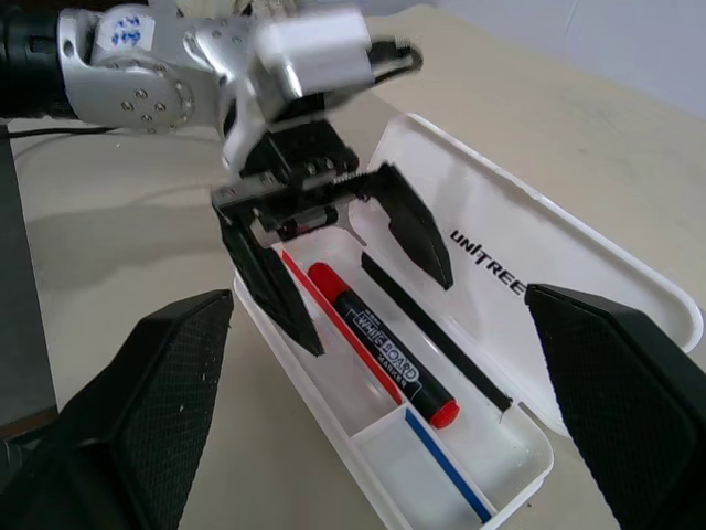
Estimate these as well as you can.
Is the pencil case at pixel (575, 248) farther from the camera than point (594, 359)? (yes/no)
yes
